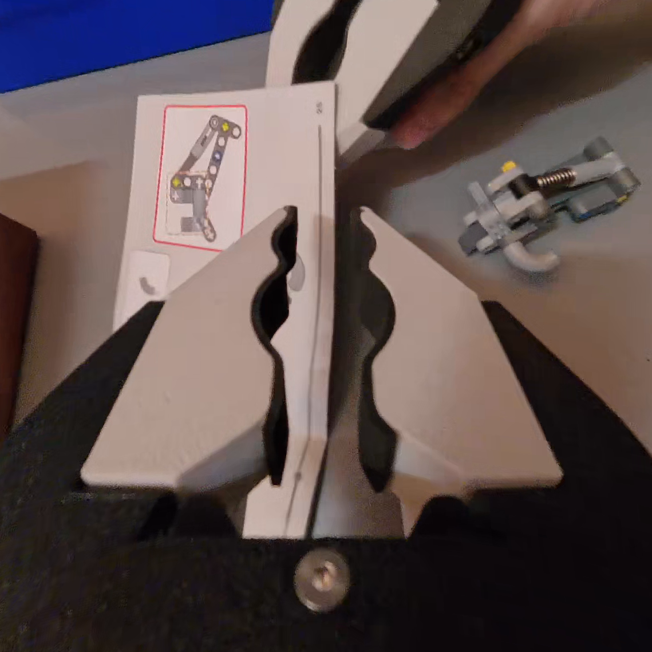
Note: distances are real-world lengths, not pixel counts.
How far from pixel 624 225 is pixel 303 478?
0.547 ft

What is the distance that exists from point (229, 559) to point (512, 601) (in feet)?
0.100

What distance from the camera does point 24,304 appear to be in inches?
9.36

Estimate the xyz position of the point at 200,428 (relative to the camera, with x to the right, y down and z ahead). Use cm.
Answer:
(-1.9, 1.5, 7.3)

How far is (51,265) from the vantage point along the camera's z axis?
246 millimetres

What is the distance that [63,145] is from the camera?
0.265 metres

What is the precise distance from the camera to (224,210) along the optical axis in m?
0.183

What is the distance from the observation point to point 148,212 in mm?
199

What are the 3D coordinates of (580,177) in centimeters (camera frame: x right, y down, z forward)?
(9.6, -5.7, 16.7)

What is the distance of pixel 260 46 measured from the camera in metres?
0.251

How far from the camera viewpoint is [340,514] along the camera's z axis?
0.190 m

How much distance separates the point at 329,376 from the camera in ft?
0.661

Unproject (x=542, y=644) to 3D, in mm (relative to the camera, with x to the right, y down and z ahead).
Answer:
(21, 31, 50)

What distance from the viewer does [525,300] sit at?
0.191 meters
